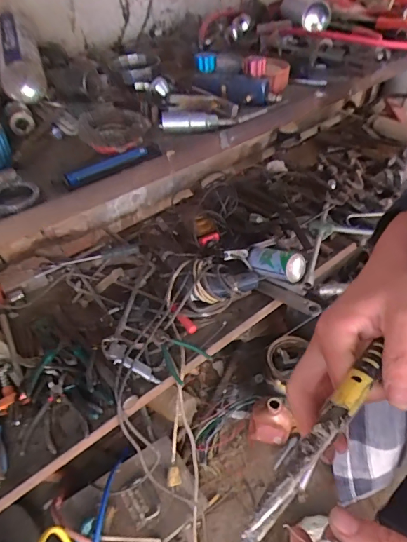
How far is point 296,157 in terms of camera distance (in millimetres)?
1381

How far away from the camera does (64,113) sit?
0.601 metres

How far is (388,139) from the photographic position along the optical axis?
1344 mm

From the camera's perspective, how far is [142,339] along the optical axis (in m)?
0.829

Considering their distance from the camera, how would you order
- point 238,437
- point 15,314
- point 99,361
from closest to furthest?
point 99,361 → point 15,314 → point 238,437

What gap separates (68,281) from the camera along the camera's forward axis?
0.962m

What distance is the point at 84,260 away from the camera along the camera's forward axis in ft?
3.138

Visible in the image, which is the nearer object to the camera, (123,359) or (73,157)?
(73,157)

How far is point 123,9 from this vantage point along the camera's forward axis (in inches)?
28.89

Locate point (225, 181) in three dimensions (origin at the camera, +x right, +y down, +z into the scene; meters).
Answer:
(0.062, -0.249, 1.134)

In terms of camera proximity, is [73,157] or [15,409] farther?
[15,409]

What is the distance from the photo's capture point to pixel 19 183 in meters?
0.453

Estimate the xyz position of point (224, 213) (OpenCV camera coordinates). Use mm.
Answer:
(56, -150, 1057)

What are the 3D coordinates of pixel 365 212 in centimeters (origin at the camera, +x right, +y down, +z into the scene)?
(44.7, -16.0, 110.8)

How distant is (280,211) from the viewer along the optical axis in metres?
1.082

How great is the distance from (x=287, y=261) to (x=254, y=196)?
10.59 inches

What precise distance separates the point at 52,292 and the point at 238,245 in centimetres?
44.7

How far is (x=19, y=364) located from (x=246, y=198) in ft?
2.206

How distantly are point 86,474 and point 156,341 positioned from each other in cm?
47.7

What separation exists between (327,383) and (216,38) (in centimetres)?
73.3

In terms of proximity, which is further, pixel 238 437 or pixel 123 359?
pixel 238 437

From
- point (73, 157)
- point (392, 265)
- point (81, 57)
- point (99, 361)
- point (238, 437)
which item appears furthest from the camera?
point (238, 437)

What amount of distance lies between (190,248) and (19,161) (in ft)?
1.777
